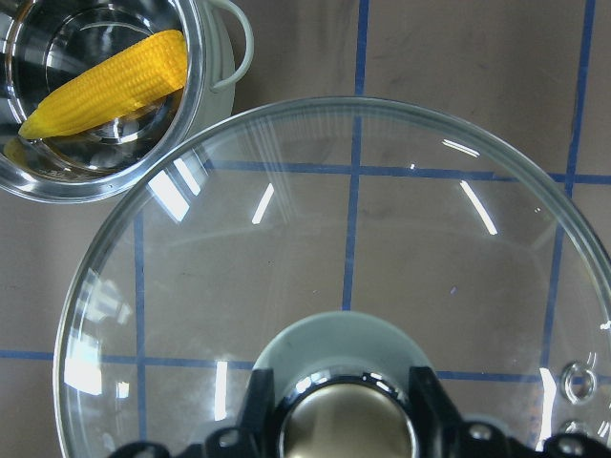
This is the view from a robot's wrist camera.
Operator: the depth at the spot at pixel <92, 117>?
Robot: Roughly 15.7in.
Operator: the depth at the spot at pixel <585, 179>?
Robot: Roughly 19.0in.
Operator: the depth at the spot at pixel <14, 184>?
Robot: Roughly 14.4in.
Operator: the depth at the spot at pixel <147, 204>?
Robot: Roughly 8.3in.
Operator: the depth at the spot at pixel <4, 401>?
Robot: Roughly 21.3in.
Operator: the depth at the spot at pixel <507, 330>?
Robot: Roughly 19.6in.
